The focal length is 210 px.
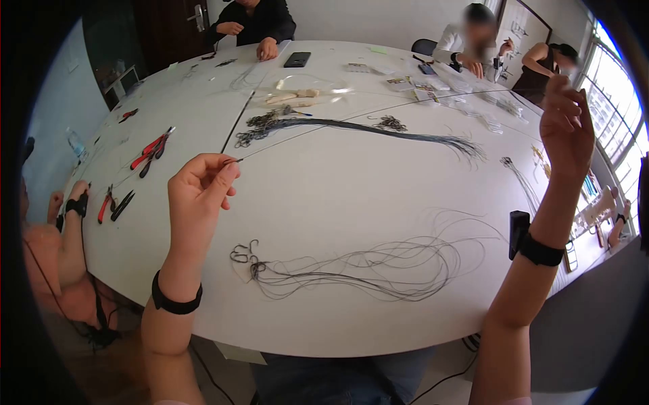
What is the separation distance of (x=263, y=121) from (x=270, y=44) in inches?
18.54

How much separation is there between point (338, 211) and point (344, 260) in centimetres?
7.3

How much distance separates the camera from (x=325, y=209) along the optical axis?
0.303m

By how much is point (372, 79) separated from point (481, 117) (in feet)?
1.299

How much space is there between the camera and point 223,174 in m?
0.187

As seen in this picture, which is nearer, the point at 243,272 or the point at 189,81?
the point at 243,272

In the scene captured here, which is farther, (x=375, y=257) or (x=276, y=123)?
(x=276, y=123)

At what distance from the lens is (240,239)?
0.280 m

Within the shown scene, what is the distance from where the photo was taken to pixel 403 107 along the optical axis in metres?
0.503

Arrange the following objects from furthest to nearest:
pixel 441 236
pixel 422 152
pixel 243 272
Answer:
pixel 422 152 → pixel 441 236 → pixel 243 272

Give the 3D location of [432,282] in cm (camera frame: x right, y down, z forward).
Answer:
(13.9, 11.5, 26.8)

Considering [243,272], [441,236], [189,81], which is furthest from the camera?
[189,81]

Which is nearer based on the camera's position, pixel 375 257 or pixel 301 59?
pixel 375 257

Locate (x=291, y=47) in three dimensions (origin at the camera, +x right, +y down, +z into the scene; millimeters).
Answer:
(-213, -720, 734)

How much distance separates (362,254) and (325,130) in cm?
26.2

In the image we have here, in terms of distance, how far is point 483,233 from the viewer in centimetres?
31.3

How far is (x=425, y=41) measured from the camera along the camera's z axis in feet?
3.674

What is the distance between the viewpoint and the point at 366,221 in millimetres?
304

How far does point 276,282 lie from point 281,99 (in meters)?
0.438

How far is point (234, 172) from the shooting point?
19.9 centimetres

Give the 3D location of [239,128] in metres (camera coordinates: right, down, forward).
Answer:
(-0.225, -0.173, 0.413)

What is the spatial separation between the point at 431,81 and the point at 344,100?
14.43 inches

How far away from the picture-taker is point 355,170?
346 mm
